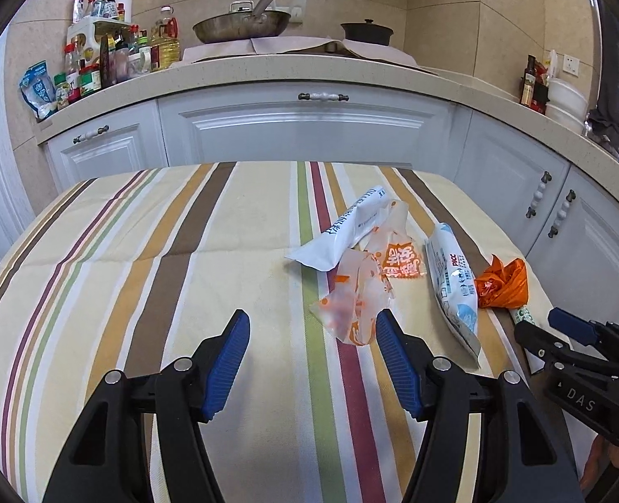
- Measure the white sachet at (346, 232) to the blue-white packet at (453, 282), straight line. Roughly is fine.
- approximately 9 cm
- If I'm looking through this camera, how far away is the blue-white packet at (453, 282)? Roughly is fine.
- approximately 17 cm
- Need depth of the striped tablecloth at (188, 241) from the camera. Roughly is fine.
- approximately 23 cm
